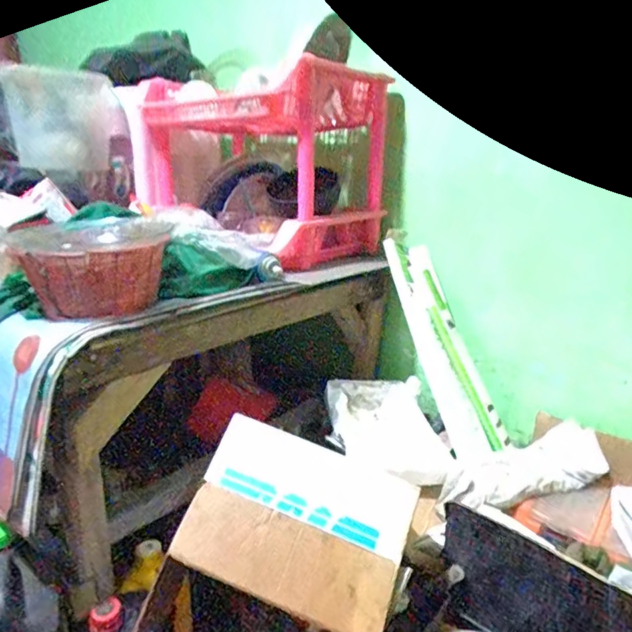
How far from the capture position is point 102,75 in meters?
0.963

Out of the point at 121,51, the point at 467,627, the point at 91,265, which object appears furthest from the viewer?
the point at 121,51

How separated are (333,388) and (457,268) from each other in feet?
1.187

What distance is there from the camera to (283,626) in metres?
0.782

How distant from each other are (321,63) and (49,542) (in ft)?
2.675

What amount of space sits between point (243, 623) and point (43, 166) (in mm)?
916

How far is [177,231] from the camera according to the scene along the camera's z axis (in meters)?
0.729

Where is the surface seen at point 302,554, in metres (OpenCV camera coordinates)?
(-0.016, 0.285, 0.584)

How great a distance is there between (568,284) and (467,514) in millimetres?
465

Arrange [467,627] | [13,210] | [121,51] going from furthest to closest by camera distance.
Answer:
[121,51]
[13,210]
[467,627]

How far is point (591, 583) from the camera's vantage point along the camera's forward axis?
0.648m

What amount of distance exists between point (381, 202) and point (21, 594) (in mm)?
881

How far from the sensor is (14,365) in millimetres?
605

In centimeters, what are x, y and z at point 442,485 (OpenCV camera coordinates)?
(22.3, 30.0, 86.3)

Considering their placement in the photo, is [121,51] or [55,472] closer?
[55,472]

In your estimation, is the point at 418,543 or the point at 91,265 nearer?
the point at 91,265

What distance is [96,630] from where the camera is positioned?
0.640m

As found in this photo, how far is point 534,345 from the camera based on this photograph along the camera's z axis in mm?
942

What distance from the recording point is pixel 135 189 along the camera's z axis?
42.14 inches

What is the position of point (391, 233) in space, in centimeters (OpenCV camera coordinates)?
(14.6, -16.1, 94.7)

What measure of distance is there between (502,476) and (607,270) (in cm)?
39.8

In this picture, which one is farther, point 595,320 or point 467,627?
point 595,320

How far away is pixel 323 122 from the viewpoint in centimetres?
95.0
